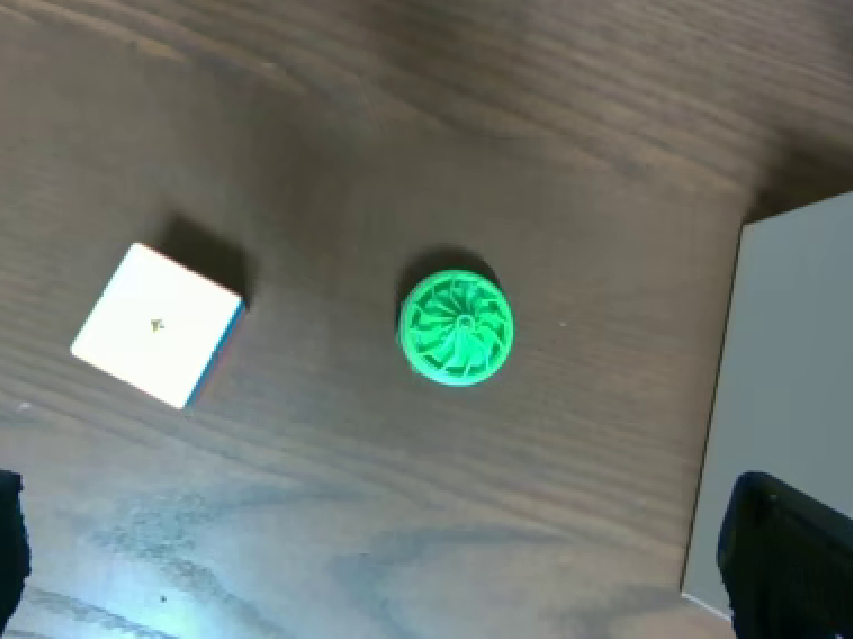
**Before I do anything, I need to know how wide the green round toy seen at [455, 318] is. Use cm. No need to be exact. Leave out the unit.**
5

**Depth to the green round toy seen at [455, 318], please. Use cm. No need to be exact. Leave out the unit.**
33

